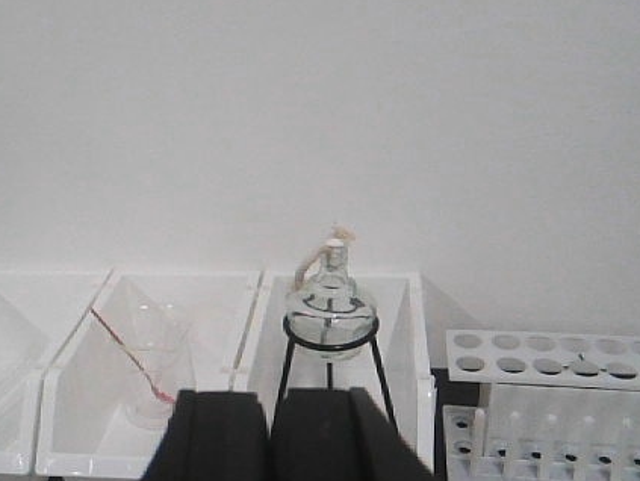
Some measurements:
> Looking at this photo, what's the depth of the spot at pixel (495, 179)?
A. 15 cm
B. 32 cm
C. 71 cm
C.
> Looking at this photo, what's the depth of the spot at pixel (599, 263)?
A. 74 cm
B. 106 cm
A.
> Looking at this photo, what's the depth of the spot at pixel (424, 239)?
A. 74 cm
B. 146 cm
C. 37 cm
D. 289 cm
A.
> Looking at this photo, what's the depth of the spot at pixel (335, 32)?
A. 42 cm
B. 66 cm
B.
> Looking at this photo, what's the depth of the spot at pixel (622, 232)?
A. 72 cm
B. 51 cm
A.
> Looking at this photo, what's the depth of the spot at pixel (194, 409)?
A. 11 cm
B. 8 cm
A.
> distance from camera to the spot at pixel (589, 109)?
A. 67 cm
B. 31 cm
A.
